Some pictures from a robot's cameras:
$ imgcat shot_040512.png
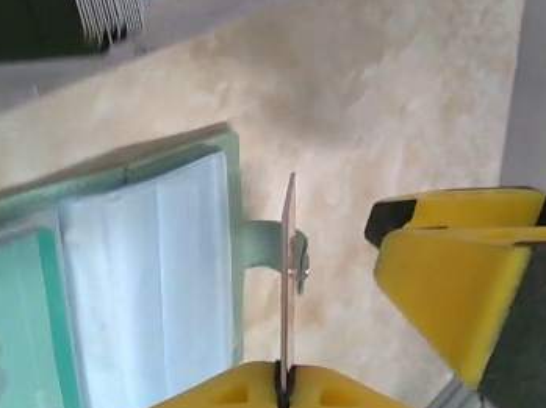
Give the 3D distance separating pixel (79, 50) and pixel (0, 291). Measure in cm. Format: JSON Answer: {"answer_cm": 7.8}
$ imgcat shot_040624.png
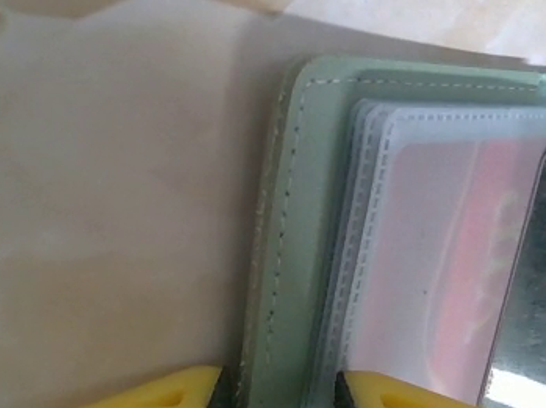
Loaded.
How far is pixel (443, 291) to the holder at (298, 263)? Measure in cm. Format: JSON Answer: {"answer_cm": 3.0}
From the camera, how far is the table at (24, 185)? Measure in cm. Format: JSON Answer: {"answer_cm": 7.2}
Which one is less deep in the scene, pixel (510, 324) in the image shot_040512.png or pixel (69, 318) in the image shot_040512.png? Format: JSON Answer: {"answer": "pixel (510, 324) in the image shot_040512.png"}
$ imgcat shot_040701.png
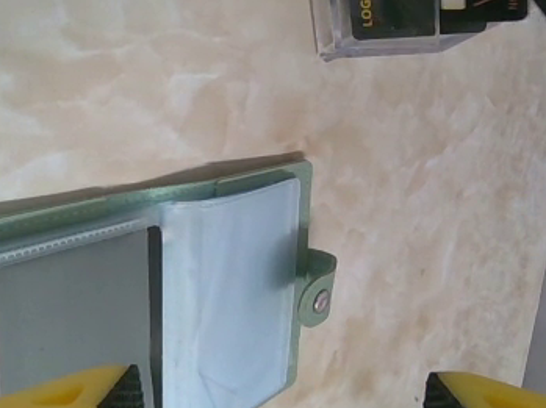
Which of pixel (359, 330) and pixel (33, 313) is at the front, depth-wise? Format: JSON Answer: {"answer": "pixel (33, 313)"}
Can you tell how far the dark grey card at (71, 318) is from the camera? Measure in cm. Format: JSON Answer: {"answer_cm": 17.2}
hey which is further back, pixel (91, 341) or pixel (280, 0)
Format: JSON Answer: {"answer": "pixel (280, 0)"}
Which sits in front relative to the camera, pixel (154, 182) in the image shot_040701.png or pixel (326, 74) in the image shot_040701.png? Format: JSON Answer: {"answer": "pixel (154, 182) in the image shot_040701.png"}
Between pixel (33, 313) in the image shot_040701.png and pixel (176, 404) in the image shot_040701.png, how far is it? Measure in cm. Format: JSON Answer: {"answer_cm": 7.2}
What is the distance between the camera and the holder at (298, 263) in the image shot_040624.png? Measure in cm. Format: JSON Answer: {"answer_cm": 9.1}
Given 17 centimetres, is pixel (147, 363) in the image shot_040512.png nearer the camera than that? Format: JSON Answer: {"answer": false}
